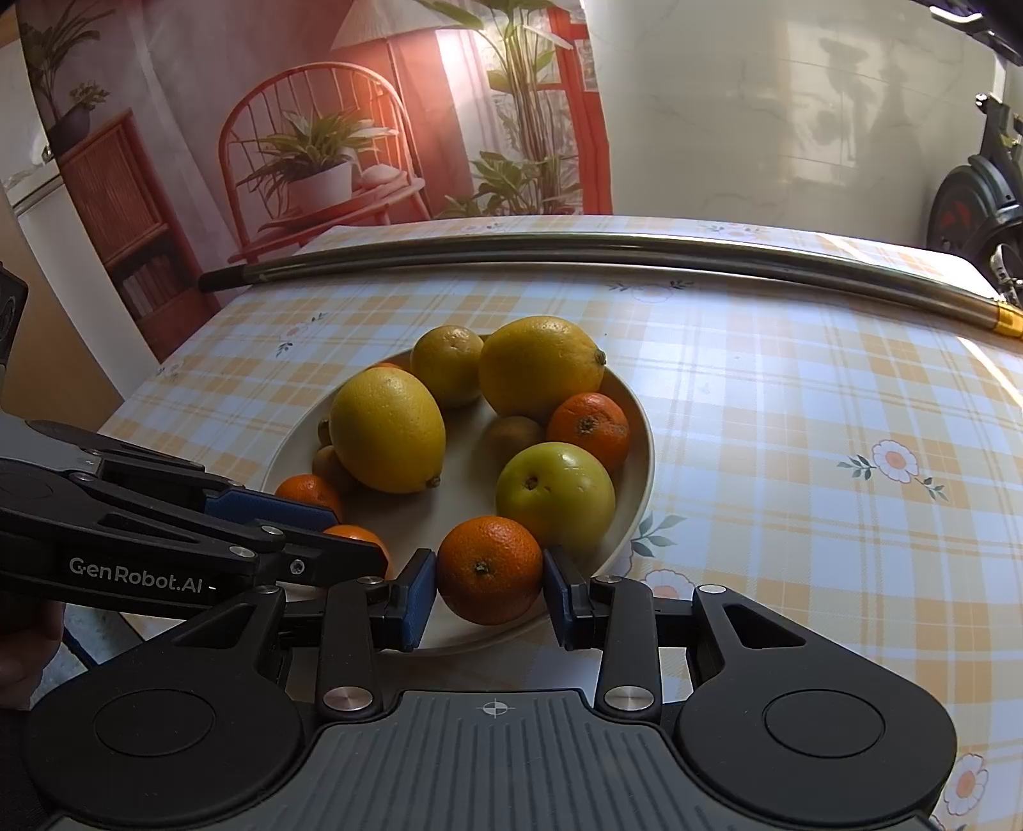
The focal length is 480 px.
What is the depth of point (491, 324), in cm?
35.2
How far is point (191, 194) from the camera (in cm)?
75.2
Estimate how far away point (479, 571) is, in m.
0.132
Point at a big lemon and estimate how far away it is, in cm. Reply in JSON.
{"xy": [385, 419], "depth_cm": 20.9}
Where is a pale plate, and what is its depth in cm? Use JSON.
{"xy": [410, 523], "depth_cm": 22.7}
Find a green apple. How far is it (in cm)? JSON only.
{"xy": [555, 489], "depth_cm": 17.2}
